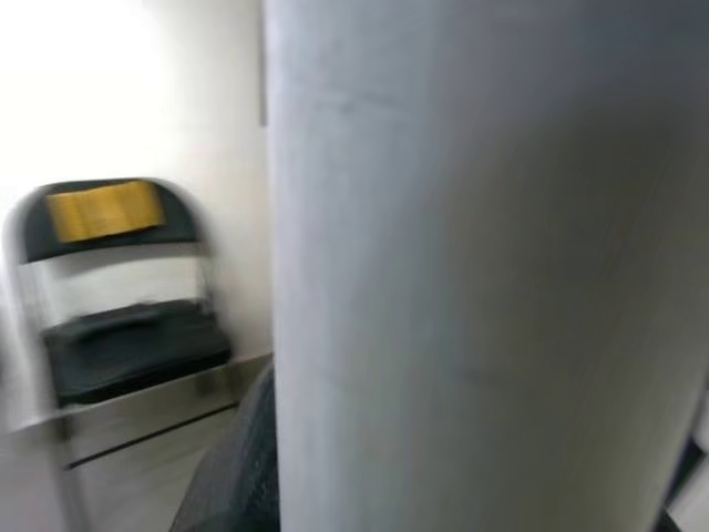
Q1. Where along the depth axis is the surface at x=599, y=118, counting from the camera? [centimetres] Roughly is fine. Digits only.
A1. 4

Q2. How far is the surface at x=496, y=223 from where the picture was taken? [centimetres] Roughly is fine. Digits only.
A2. 4

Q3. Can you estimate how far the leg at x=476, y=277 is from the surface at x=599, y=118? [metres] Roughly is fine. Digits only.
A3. 0.02

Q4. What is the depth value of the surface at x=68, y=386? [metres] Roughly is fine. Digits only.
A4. 0.85

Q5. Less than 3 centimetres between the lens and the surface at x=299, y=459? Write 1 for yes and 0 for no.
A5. 0

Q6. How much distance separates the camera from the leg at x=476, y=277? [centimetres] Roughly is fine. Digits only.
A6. 4

